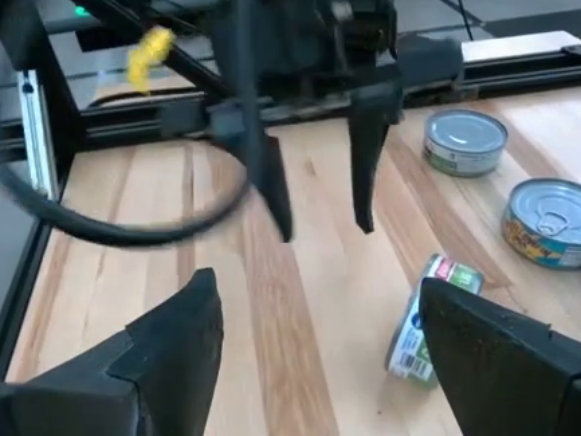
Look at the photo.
Operator: In this image, which is closer: the surface at x=510, y=23 or the surface at x=279, y=294?
Robot: The surface at x=279, y=294 is nearer the lens.
Operator: The surface at x=150, y=8 — depth?
Robot: 27.9 inches from the camera.
Operator: Looking at this photo, what's the depth of the surface at x=483, y=133?
Robot: Around 18.4 inches.
Operator: Give the depth of the surface at x=408, y=15 relative to the camera.
Robot: Depth: 126.8 inches.
Operator: Find the depth of the surface at x=57, y=134.
Robot: I'd estimate 19.7 inches.
Operator: How far apart are the surface at x=483, y=133 and the surface at x=408, y=15 in real space, point to point?
Robot: roughly 124.5 inches
